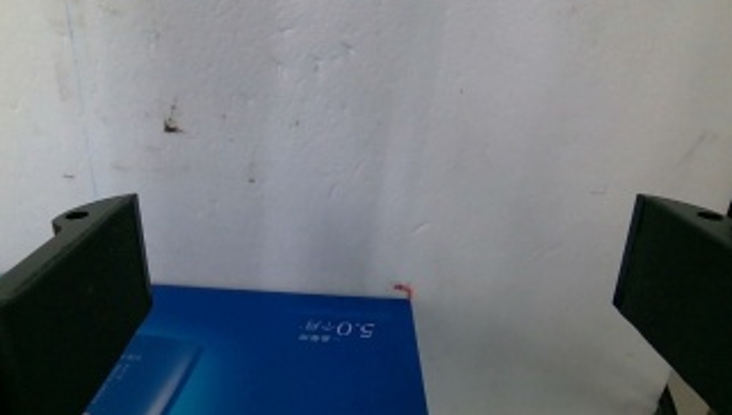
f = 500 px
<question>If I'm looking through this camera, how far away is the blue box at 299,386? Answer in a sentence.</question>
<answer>It's 188 mm away.</answer>
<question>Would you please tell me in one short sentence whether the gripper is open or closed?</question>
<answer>The gripper is open, with its two jaws spread apart.</answer>
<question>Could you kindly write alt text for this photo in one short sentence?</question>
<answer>A blue printed item lies on a scuffed white surface between two dark gripper jaws.</answer>
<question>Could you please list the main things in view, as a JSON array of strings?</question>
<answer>["two dark gripper jaws", "blue box-like item with white printing", "scuffed white surface", "small red corner mark"]</answer>
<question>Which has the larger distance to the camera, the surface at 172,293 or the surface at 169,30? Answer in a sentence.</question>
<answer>The surface at 172,293 lies farther out.</answer>
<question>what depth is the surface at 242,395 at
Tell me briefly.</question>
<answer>About 183 mm.</answer>
